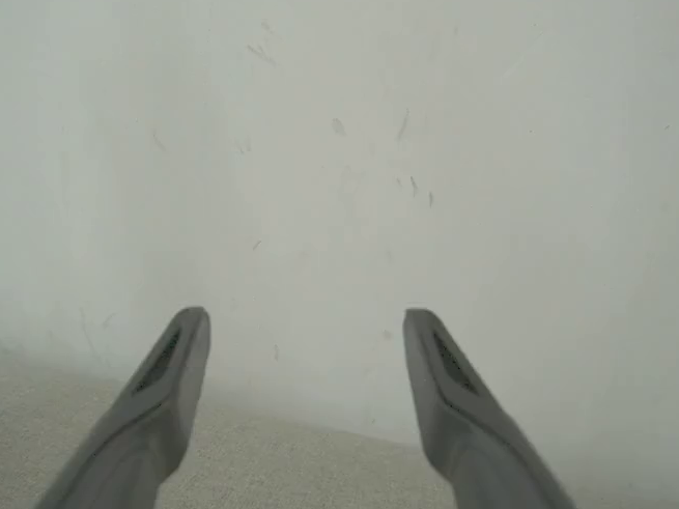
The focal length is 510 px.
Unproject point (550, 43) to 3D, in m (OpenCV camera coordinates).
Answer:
(0.179, -0.180, 0.445)

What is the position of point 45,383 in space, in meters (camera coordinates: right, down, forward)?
(-0.282, 0.123, 0.467)

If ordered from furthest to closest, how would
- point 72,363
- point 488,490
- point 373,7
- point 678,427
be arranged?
point 72,363, point 678,427, point 373,7, point 488,490

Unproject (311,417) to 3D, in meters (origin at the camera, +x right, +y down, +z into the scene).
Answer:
(-0.035, 0.195, 0.608)

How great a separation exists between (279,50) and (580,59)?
10.60 inches

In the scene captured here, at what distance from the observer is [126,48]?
528 millimetres

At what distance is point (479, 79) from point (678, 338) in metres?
0.31

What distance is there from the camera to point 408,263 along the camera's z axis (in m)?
0.53

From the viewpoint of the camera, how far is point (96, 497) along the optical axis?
2.60 inches

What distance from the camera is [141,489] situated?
7.3 centimetres

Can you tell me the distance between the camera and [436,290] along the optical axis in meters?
0.53

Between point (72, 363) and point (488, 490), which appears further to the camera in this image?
point (72, 363)

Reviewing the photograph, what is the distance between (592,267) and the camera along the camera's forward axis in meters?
0.49

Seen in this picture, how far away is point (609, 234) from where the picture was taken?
0.48 meters

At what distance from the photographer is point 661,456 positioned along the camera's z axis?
531 mm

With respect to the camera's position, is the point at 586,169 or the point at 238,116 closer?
the point at 586,169

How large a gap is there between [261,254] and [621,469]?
1.452ft

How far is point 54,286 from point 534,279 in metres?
0.58

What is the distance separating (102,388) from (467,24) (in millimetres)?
476

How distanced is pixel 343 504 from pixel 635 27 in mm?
438

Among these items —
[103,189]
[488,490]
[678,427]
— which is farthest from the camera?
[103,189]

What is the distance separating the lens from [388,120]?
49.2cm

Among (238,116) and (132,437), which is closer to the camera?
(132,437)
